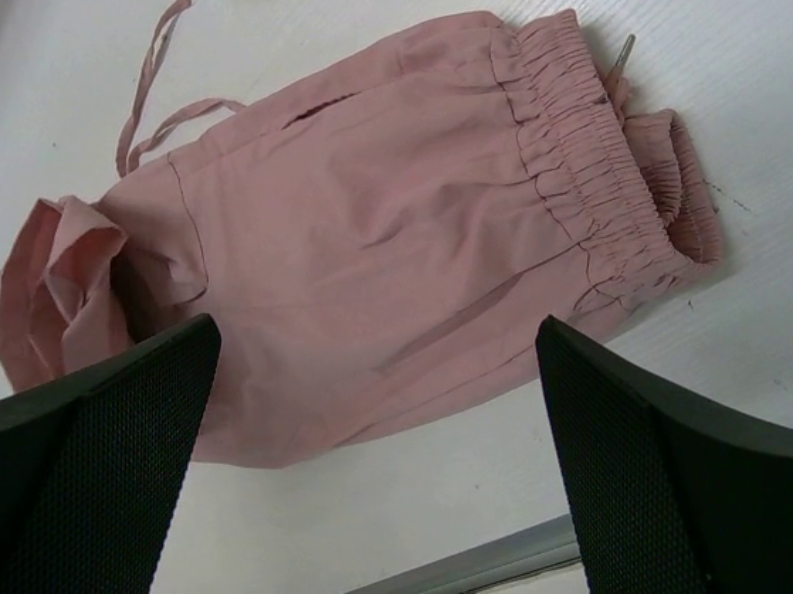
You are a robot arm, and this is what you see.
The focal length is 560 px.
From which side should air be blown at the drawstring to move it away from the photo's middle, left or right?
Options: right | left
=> right
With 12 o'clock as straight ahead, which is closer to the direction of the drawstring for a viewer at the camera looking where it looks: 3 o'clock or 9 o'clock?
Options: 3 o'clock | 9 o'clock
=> 9 o'clock
